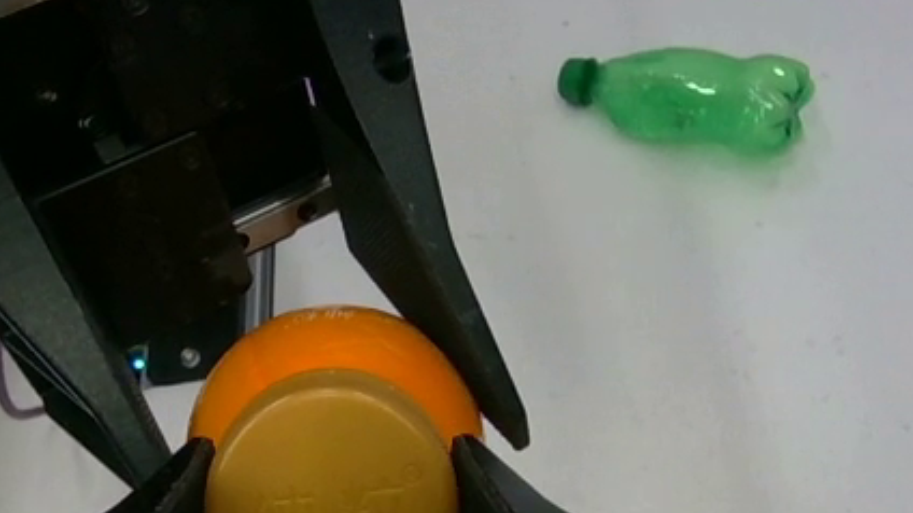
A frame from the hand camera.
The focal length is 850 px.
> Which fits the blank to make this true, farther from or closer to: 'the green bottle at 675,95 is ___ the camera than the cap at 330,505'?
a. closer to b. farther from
b. farther from
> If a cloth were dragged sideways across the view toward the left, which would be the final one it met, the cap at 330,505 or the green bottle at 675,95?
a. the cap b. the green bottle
a. the cap
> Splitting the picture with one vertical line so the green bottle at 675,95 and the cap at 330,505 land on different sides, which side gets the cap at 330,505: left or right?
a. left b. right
a. left
